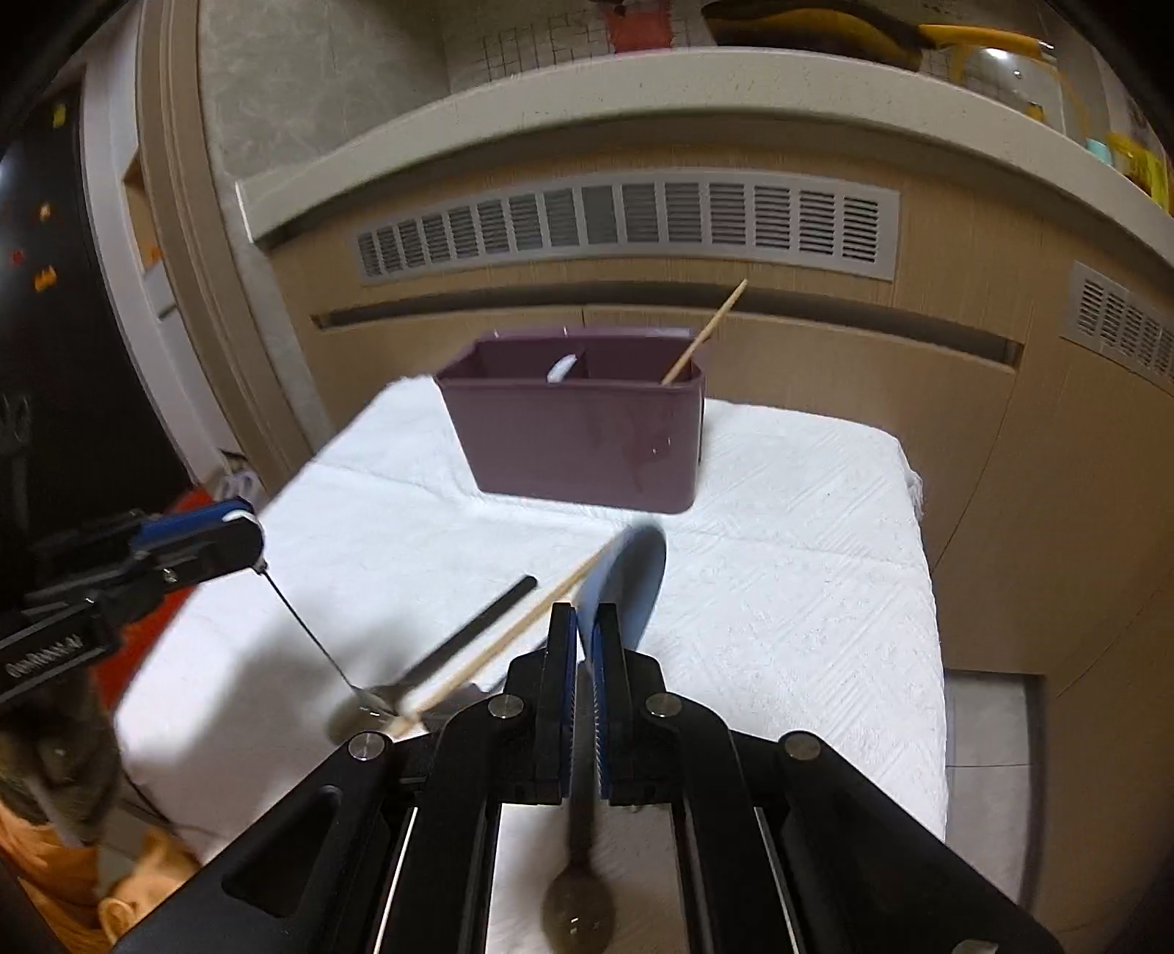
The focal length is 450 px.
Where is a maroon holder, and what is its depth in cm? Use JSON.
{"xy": [609, 435], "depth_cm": 28.7}
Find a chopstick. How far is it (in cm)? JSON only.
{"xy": [715, 319], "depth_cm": 28.6}
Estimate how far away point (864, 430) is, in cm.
36.0
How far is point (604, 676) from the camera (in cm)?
8.8
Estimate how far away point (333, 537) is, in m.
0.34
